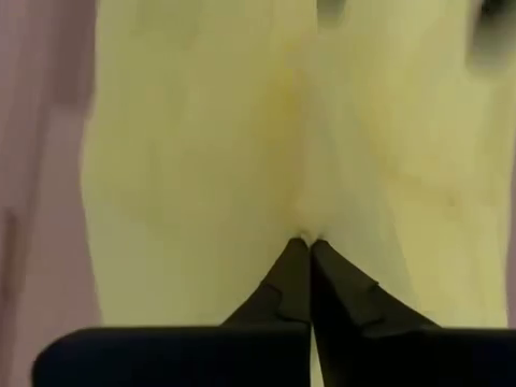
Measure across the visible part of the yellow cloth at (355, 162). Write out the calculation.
Actual size ~ 25.7 cm
Endpoints: (84, 161), (512, 163)
Size in the image = sqrt((512 - 84)**2 + (163 - 161)**2) = 428 px
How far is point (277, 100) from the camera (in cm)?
18.5
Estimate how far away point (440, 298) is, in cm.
21.7
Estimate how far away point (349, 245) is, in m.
0.20
